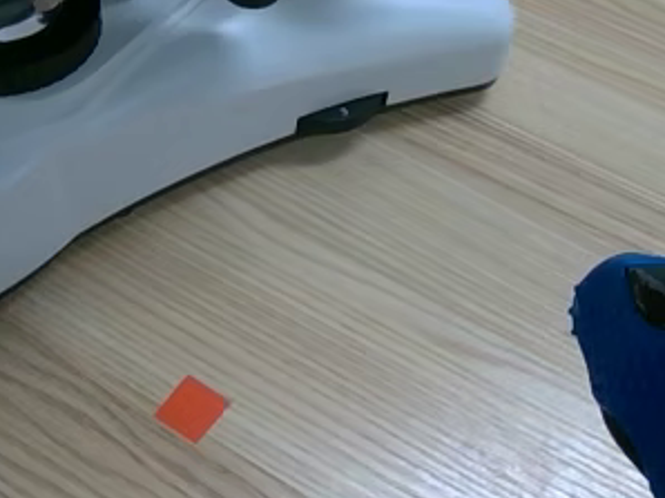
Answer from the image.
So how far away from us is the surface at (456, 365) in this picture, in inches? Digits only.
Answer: 12.8
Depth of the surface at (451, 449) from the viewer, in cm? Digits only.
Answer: 30.7
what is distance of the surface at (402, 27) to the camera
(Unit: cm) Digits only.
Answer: 35.3
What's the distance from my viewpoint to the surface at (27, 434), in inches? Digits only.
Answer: 11.5
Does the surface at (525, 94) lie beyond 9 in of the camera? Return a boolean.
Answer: true
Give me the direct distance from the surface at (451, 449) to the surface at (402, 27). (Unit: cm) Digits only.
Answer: 16.6
